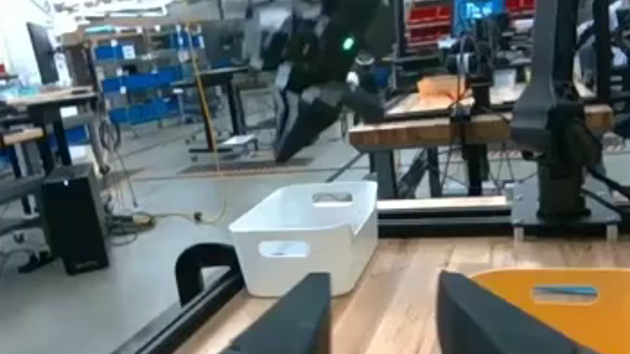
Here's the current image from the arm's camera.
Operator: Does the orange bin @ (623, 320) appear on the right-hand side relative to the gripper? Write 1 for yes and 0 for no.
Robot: 1
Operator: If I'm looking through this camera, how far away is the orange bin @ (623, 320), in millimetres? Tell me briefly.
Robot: Around 420 mm.
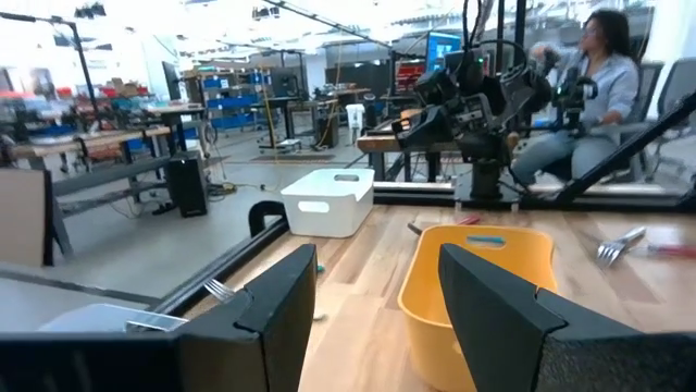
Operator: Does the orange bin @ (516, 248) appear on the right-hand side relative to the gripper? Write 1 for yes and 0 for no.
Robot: 1
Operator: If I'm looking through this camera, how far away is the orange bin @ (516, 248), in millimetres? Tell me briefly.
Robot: Around 421 mm.
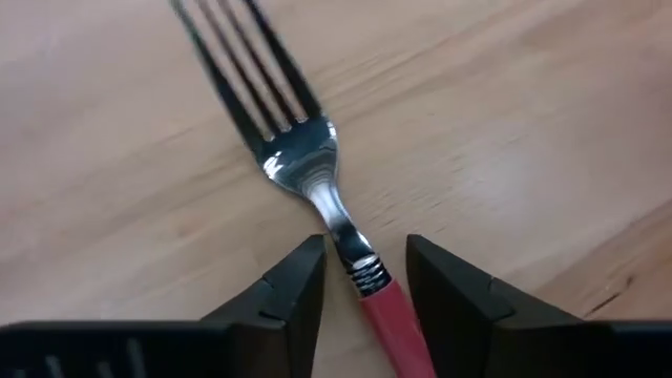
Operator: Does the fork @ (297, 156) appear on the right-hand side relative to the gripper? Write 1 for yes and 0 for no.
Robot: 0
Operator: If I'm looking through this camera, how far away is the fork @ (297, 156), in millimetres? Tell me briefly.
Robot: Around 106 mm.
